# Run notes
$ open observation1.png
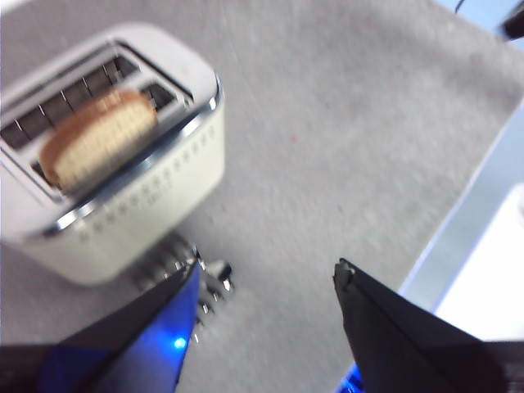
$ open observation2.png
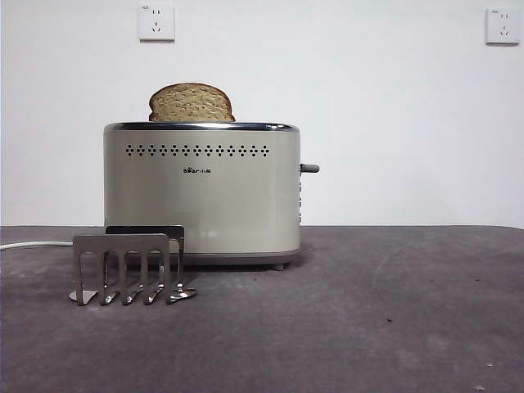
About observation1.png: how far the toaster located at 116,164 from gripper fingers It measures 0.247 m.
